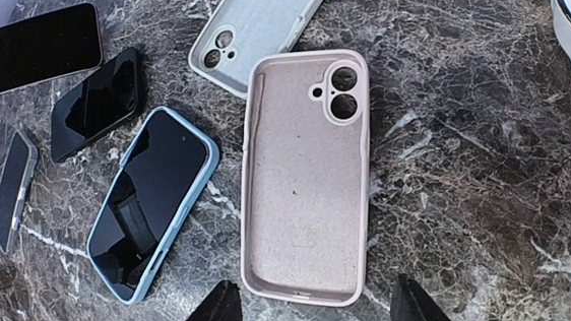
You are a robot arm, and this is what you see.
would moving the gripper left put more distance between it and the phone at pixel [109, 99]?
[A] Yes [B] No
B
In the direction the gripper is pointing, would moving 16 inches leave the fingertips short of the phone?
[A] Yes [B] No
B
